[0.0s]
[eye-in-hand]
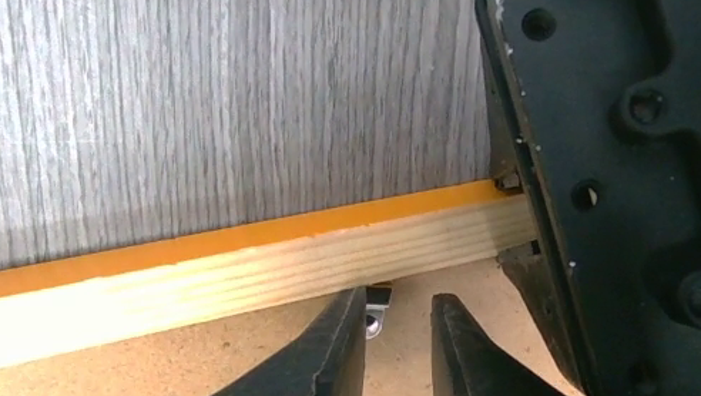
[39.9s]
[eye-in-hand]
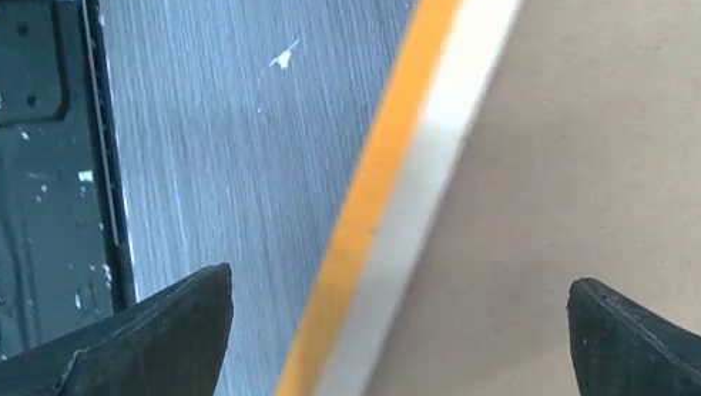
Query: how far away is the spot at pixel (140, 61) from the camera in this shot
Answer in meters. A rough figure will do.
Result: Roughly 0.37 meters
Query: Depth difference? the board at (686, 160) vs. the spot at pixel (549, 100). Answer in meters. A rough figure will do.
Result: Roughly 0.03 meters
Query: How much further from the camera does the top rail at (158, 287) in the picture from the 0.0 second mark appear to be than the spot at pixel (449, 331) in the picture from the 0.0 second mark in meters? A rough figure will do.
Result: Roughly 0.04 meters
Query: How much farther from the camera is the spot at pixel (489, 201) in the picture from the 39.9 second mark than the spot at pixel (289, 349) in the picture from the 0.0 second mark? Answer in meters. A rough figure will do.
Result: 0.06 meters
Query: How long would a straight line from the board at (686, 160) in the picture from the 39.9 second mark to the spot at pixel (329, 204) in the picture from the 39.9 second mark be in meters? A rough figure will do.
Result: Roughly 0.22 meters
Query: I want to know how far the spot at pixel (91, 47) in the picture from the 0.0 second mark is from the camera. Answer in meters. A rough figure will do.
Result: Roughly 0.14 meters
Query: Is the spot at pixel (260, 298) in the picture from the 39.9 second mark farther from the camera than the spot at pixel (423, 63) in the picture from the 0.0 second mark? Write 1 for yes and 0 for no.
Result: 1
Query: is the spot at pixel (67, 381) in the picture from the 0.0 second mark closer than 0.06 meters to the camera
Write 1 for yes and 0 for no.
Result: 0
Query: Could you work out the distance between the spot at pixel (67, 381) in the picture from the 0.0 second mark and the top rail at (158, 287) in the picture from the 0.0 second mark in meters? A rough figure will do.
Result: Roughly 0.03 meters
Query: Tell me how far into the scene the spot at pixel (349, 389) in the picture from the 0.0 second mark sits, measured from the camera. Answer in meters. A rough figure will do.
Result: Roughly 0.11 meters
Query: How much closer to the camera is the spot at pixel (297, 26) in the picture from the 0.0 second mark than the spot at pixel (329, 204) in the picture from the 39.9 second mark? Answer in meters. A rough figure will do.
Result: 0.22 meters
